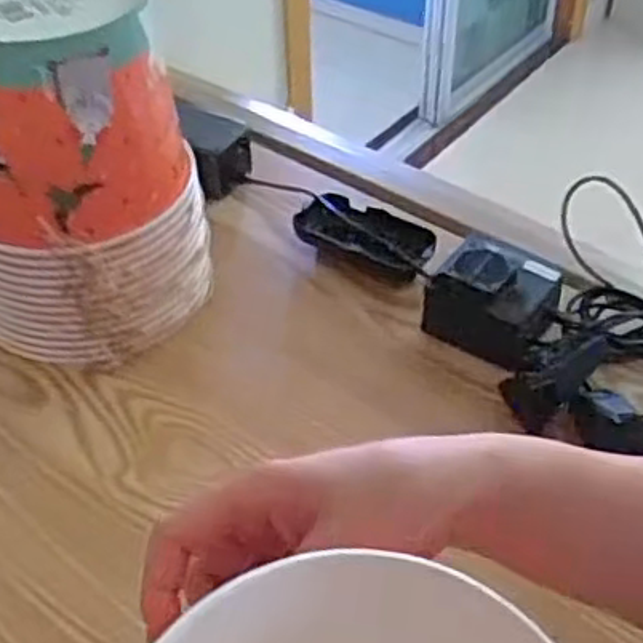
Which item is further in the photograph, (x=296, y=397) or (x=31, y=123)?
(x=296, y=397)

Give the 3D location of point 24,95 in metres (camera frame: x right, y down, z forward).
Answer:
(-0.160, -0.123, 0.518)

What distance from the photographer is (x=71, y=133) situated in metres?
0.539

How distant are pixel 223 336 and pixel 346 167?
0.233 m

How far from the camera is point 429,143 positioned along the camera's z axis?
216.5 cm

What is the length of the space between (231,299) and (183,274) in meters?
0.053

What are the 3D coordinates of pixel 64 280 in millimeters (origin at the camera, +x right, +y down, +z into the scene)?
(-157, -26, 593)

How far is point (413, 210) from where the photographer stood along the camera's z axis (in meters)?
0.765

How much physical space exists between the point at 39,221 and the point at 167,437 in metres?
0.152

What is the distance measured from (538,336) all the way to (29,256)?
33.1 centimetres

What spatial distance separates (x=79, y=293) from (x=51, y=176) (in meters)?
0.079

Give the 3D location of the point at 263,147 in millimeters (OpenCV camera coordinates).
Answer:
(-50, -149, 808)

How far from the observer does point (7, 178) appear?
21.67 inches

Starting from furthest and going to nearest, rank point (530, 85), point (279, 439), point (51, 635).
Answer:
point (530, 85), point (279, 439), point (51, 635)

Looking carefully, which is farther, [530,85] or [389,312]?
[530,85]

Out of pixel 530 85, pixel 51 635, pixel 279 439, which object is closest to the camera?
pixel 51 635

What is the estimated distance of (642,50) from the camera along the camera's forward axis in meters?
2.494

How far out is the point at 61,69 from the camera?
20.39 inches

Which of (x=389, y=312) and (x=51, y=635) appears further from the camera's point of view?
(x=389, y=312)

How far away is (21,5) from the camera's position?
549mm

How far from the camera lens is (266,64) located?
1644 millimetres

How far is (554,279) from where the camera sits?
2.116 feet

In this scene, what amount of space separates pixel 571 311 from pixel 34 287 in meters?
0.354
